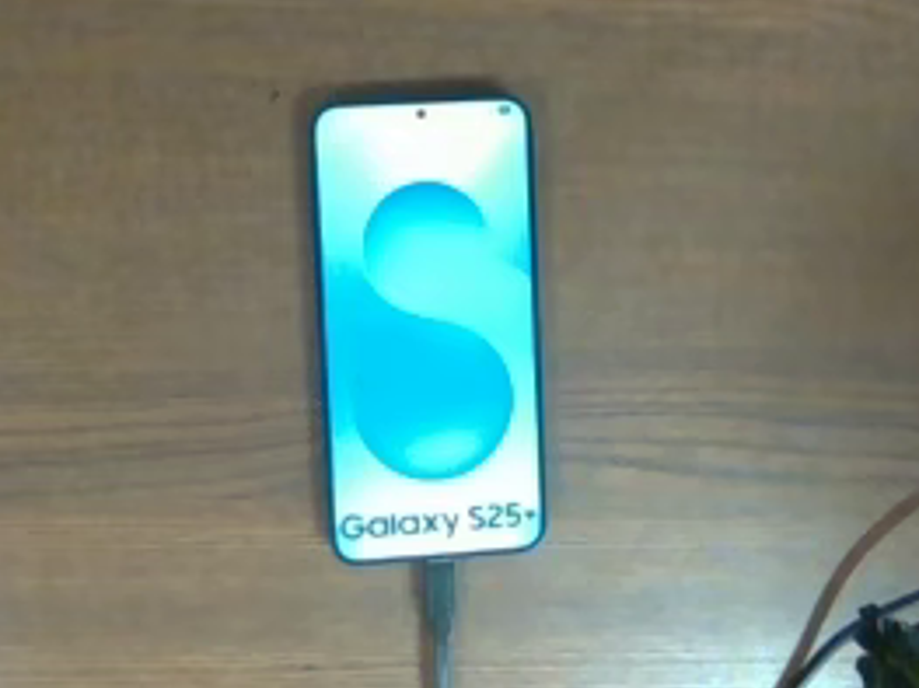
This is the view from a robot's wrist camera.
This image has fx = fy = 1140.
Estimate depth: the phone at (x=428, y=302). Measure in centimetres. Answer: 38.9 cm
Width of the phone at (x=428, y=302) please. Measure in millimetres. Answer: 74 mm
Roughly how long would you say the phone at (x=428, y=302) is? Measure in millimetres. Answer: 157 mm
